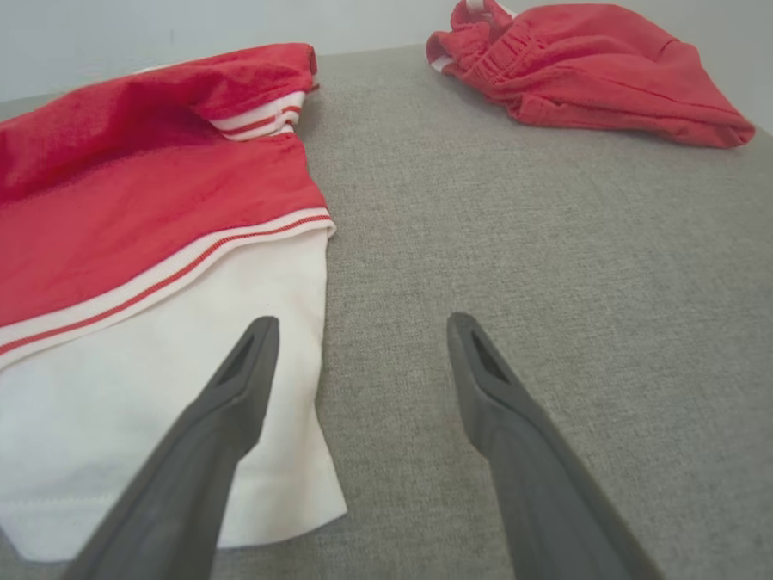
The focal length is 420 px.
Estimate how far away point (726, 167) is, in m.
0.228
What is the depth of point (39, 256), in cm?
18.2
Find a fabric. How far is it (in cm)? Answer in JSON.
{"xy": [689, 285], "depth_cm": 17.2}
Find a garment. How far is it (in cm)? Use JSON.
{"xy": [578, 65], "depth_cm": 23.8}
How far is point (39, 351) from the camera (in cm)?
14.8
